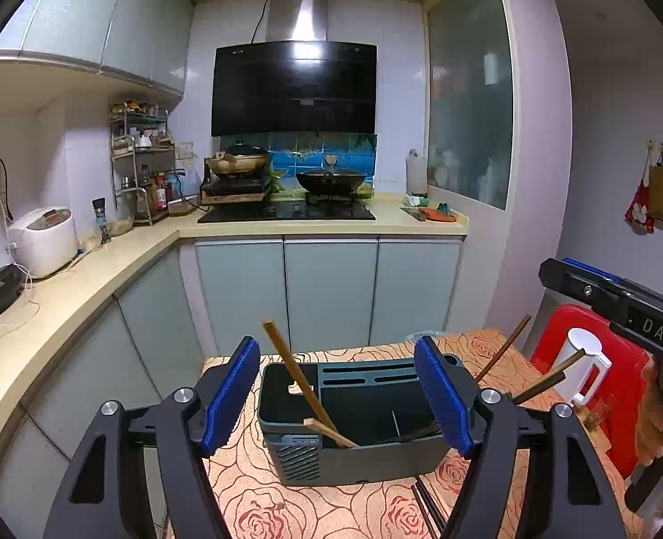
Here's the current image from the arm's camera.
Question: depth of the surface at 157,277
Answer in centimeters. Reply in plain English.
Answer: The depth of the surface at 157,277 is 82.7cm.

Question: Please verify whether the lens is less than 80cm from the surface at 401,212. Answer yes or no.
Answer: No

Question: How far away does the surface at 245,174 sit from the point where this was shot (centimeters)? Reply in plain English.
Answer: The distance from the camera to the surface at 245,174 is 111.7cm.

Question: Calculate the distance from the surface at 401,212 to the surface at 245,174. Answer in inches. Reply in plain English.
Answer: The distance separating the surface at 401,212 and the surface at 245,174 is roughly 29.1in.

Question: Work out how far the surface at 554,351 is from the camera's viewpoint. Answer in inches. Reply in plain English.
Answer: Measured from the camera, the surface at 554,351 is 27.2in away.

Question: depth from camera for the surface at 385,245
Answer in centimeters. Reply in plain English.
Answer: From where the picture was taken, the surface at 385,245 is about 106.6cm away.

